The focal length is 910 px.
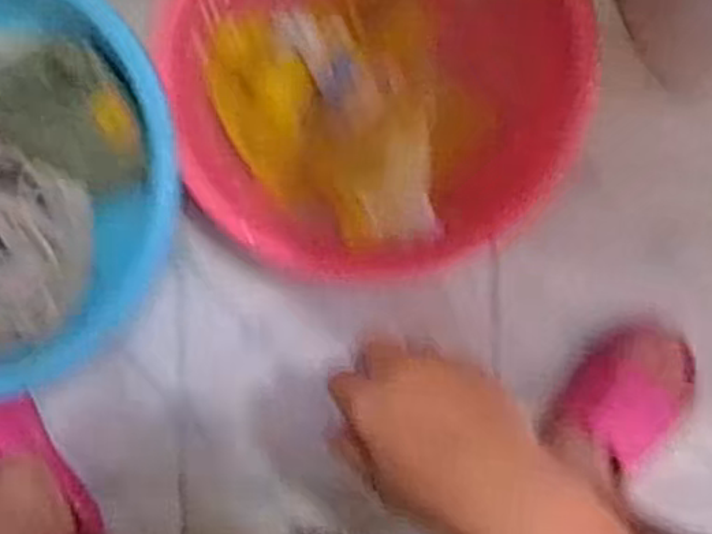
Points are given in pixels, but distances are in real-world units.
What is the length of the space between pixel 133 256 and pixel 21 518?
24.7 centimetres

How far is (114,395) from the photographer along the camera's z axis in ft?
2.80

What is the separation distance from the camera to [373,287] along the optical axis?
0.83 metres

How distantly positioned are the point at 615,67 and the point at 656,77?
3.8cm

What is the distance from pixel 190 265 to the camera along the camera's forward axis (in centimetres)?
84.1

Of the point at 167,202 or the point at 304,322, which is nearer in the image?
the point at 167,202

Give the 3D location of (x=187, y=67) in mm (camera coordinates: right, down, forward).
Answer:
(-141, -166, 762)

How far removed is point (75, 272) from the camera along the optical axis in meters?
0.82

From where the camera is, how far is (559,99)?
2.581 feet

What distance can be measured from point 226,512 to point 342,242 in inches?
11.32

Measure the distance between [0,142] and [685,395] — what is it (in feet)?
2.16

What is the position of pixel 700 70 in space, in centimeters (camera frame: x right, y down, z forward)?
(30.6, -17.5, 82.8)

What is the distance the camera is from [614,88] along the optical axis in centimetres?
83.8

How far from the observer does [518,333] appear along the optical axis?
0.86 metres

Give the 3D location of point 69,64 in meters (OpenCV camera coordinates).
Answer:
(-0.252, -0.177, 0.797)

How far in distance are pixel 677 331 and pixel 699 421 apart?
88mm

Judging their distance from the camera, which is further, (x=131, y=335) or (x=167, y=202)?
(x=131, y=335)

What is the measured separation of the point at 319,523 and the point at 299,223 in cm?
29.4

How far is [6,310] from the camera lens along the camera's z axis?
824 millimetres

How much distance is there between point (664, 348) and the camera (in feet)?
2.70
